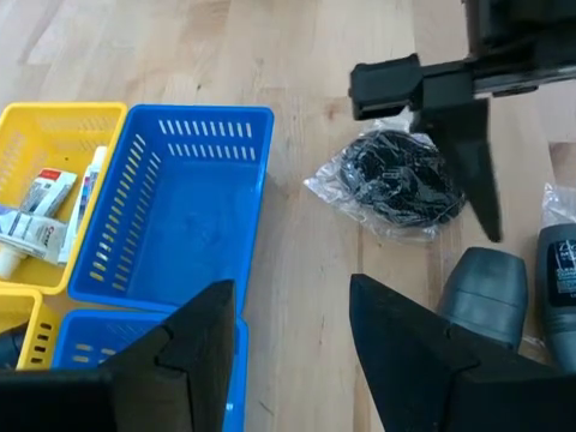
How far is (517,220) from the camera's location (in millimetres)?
288

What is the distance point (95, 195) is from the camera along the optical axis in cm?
25.0

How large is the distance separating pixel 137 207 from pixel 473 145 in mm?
227

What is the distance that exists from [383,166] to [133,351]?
265 mm

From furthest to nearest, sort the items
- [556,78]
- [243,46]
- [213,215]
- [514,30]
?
1. [243,46]
2. [213,215]
3. [556,78]
4. [514,30]

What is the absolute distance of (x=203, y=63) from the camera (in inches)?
14.92

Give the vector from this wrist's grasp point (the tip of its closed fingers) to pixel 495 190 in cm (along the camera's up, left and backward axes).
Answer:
(3.3, -10.2, -9.2)

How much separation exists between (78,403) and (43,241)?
11.61 inches

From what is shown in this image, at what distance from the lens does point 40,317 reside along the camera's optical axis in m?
0.22

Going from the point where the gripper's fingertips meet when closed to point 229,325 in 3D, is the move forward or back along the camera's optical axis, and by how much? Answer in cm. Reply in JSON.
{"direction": "back", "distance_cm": 2.1}

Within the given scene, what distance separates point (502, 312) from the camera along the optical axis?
0.23 metres

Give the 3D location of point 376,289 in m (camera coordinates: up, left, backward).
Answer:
(-0.018, -0.021, -0.096)

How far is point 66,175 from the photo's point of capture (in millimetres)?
319

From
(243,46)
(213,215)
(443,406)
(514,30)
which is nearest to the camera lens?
(443,406)

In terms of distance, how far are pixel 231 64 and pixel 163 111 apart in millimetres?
121

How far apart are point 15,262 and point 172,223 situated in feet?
0.40

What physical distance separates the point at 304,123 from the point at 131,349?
29.7 centimetres

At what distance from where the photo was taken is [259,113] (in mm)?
272

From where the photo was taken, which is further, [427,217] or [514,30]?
[427,217]

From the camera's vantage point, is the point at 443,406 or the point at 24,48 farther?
the point at 24,48

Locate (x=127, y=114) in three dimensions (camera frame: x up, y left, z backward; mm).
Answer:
(76, 120, -281)

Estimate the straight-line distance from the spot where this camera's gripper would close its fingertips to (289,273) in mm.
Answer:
173

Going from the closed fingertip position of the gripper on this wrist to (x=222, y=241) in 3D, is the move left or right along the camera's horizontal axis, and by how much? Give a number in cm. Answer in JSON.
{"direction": "left", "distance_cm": 5.1}

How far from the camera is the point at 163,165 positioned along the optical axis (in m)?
0.32

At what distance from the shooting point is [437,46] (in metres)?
0.36

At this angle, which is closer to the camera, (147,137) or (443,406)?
(443,406)

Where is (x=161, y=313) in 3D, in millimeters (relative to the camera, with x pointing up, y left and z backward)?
(-55, 72, -214)
